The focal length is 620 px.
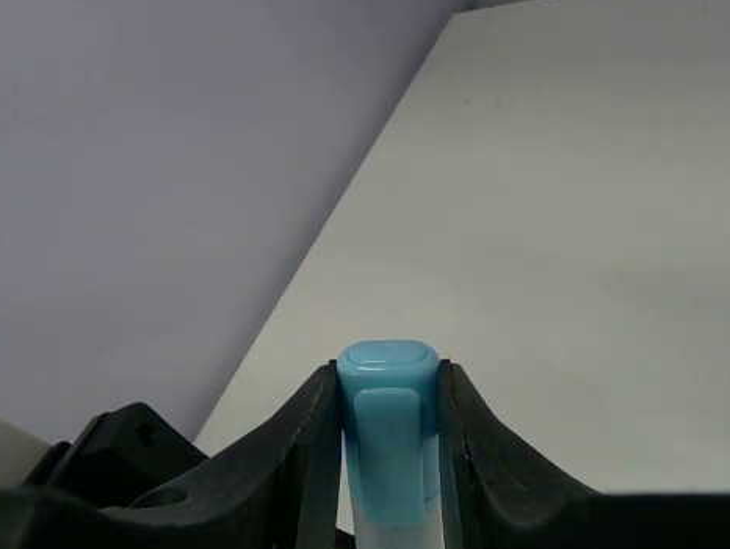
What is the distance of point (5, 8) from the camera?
577 millimetres

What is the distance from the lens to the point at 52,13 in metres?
0.594

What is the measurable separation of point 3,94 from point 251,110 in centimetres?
23.1

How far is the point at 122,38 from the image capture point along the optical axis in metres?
0.625

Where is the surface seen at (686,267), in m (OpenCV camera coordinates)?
(0.197, -0.004, 0.365)

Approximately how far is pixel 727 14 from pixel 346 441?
0.459 meters

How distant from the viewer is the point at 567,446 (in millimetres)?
367

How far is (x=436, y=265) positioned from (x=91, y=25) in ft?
1.303

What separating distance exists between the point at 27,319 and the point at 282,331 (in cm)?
25.1

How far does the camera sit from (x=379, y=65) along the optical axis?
761 millimetres

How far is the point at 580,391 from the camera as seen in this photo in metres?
0.379

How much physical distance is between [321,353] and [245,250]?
0.593 feet

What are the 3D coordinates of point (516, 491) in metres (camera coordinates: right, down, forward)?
(0.019, 0.027, 0.074)

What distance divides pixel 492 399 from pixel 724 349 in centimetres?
15.7

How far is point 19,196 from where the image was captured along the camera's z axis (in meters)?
0.611

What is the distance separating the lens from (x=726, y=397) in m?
0.311

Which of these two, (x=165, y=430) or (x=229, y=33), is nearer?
(x=165, y=430)

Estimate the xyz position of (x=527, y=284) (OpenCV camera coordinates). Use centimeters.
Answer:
(12.1, 0.8, 45.6)

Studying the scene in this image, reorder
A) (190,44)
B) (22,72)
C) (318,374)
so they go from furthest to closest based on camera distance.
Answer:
(190,44)
(22,72)
(318,374)

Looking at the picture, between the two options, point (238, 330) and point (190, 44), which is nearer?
point (190, 44)

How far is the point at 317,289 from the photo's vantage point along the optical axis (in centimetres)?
68.2

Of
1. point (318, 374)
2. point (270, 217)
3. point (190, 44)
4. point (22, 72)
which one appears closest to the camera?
point (318, 374)

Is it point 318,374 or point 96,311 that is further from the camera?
point 96,311
